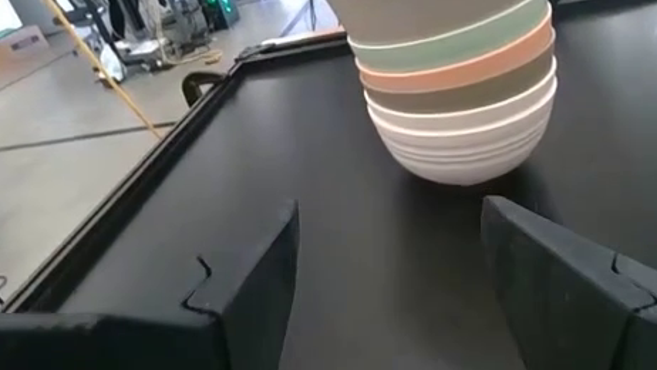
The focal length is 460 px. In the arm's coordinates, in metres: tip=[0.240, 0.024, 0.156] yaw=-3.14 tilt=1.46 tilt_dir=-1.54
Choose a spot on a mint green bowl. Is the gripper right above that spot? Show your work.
Mint green bowl: at (455, 46)
Where the gripper would land: below the image
Offset right in the image ~ 0.052 m
Offset up in the image ~ 0.203 m
Image right, in the arm's axes = (cos(yaw), sin(yaw)) = (cos(-3.14), sin(-3.14)) = (-1.000, -0.002)
Image up, in the arm's axes = (-sin(yaw), cos(yaw)) = (0.002, -1.000)
Move = offset right * image right + offset up * image up = 0.052 * (-1.000, -0.002) + 0.203 * (0.002, -1.000) = (-0.052, -0.203) m
Target = tip + move = (0.240, 0.024) + (-0.052, -0.203) = (0.188, -0.179) m
Distance to move = sqrt((-0.052)**2 + (-0.203)**2) = 0.210 m
Lined up (within 0.02 m)? 0.210 >= 0.02, so no
